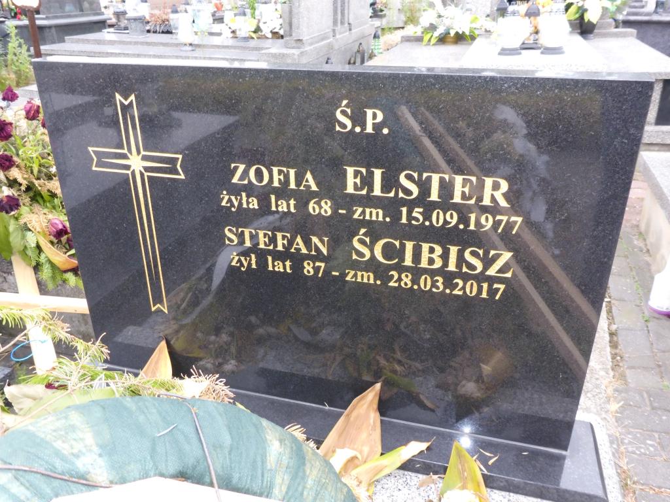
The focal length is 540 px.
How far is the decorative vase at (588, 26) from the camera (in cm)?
520.0
